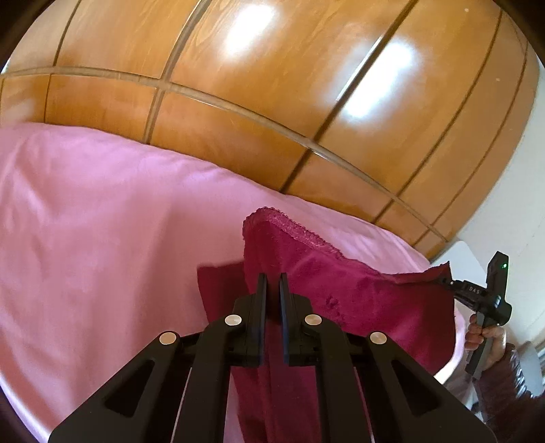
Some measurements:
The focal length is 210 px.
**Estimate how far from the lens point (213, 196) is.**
I'd estimate 0.365 m.

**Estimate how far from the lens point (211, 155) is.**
I'd estimate 0.499 m.

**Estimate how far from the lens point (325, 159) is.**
I'd estimate 0.559 m.

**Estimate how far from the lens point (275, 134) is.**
I'd estimate 0.493 m.

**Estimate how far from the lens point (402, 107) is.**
I'd estimate 0.456 m.

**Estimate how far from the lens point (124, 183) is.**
I'd estimate 0.275 m.

